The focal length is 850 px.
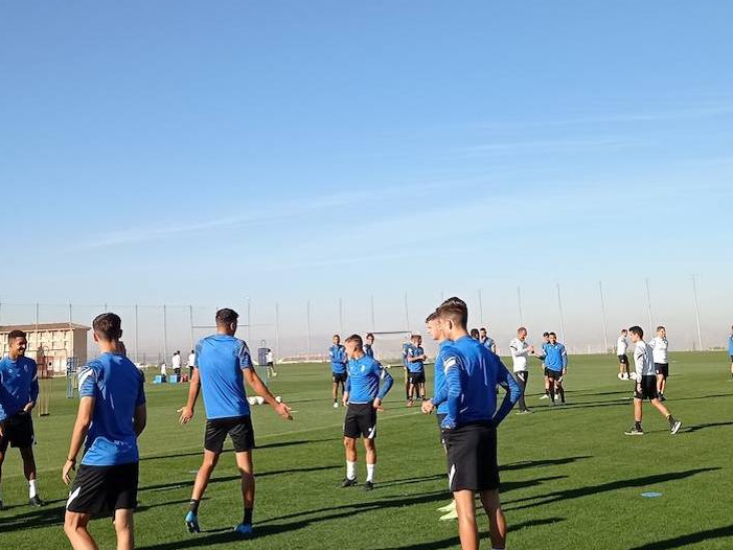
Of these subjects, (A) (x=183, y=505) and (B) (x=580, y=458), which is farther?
(B) (x=580, y=458)

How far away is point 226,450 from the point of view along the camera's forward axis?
1598 centimetres

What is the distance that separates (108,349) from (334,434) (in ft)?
41.9

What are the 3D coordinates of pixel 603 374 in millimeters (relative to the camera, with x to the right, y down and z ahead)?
(12601, 5371, 45806)

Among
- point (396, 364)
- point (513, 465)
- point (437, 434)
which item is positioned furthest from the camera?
point (396, 364)

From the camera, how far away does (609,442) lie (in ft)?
52.1

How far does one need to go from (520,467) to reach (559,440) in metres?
3.74

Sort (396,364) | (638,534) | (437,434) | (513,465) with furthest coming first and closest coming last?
(396,364)
(437,434)
(513,465)
(638,534)

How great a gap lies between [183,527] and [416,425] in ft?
39.2

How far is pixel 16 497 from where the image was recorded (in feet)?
36.3

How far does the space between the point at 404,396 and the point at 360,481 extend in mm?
20466

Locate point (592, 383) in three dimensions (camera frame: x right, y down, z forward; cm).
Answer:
(990, 480, 3780)

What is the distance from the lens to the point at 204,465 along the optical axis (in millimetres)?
8933

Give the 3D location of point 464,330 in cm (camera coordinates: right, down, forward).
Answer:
(78, 45, 683)

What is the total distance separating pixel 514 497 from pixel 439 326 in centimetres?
442

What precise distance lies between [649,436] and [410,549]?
10.4m

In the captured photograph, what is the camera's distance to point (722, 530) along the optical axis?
8326 millimetres

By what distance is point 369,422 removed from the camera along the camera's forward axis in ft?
39.3

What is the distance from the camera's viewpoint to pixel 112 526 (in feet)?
30.1

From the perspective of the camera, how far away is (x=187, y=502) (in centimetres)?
1052

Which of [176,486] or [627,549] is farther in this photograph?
[176,486]

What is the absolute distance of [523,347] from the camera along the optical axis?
2696cm

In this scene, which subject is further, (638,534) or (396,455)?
(396,455)
